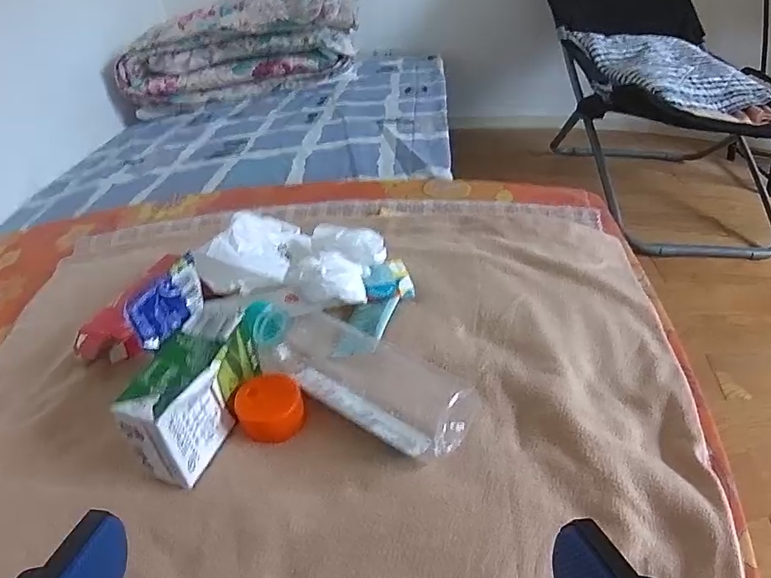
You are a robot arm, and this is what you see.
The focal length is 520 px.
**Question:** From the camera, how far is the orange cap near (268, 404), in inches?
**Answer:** Close to 13.5 in.

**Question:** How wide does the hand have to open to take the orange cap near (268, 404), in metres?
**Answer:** 0.045 m, roughly.

